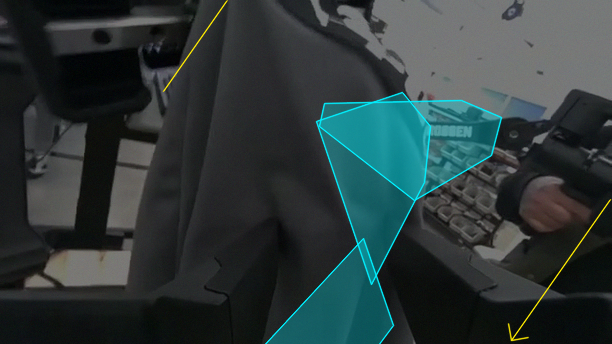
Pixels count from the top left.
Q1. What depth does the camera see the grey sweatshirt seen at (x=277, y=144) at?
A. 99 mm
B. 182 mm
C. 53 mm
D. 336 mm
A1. A.

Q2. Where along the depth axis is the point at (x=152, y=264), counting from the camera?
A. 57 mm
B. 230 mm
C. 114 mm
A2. C.

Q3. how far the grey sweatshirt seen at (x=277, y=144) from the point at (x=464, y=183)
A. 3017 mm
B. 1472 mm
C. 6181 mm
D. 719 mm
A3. A.

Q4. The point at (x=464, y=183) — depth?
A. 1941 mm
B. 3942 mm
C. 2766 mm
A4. C.

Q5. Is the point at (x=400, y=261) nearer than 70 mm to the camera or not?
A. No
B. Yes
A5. A.

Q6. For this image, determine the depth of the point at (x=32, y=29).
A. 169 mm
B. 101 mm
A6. B.

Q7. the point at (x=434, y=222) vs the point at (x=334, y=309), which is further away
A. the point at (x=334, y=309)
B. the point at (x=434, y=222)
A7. B.

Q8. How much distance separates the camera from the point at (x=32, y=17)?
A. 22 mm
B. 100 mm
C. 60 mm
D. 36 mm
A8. B.

